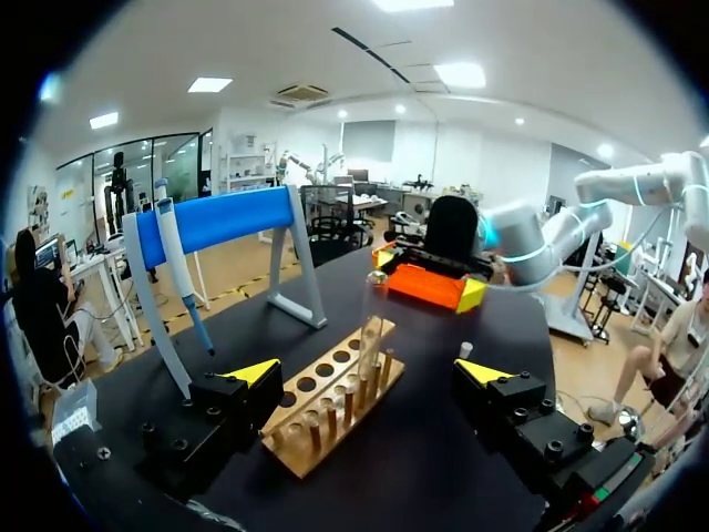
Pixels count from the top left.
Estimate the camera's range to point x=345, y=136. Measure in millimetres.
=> 5648 mm
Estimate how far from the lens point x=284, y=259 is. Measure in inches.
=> 107.0 in
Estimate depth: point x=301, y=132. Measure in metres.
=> 4.679 m
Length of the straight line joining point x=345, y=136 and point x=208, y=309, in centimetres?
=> 581.2 cm
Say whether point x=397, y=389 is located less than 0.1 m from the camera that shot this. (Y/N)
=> N
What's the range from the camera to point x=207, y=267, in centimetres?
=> 240.0 cm
